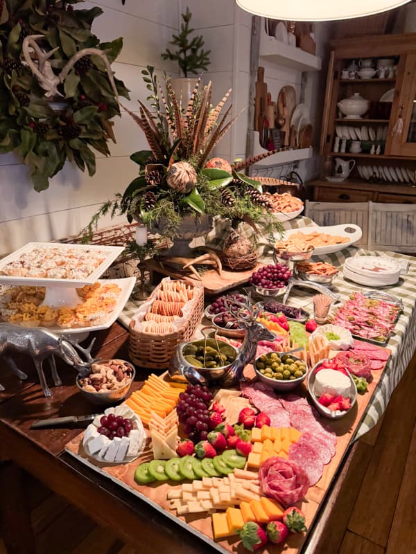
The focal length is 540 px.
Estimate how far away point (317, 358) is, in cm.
156.5
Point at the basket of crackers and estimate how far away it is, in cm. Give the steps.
Location: (165, 322)
Opposite edges: (136, 364), (192, 282)
Apparent span = √((192 − 136)² + (364 − 282)²) = 99 px
Real span ≈ 29.1 cm
Distance from the camera = focal length × real span / apparent span = 540 × 29.1 / 99 = 158.7 cm
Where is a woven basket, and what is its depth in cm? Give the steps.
Location: (164, 343)
Opposite edges: (136, 364), (203, 298)
Apparent span = √((203 − 136)² + (364 − 298)²) = 94 px
Real span ≈ 26.8 cm
Distance from the camera = focal length × real span / apparent span = 540 × 26.8 / 94 = 154.0 cm
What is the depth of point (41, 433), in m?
1.351
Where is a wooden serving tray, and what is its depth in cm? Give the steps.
Location: (207, 276)
Opposite edges: (148, 268), (247, 280)
Apparent span = √((247 − 148)² + (280 − 268)²) = 100 px
Real span ≈ 36.6 cm
Distance from the camera = focal length × real span / apparent span = 540 × 36.6 / 100 = 197.6 cm
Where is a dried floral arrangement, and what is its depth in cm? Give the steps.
Location: (187, 165)
Opposite edges: (143, 70), (270, 235)
Apparent span = √((270 − 143)² + (235 − 70)²) = 208 px
Real span ≈ 74.1 cm
Distance from the camera = focal length × real span / apparent span = 540 × 74.1 / 208 = 192.4 cm
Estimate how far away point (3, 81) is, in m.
1.713
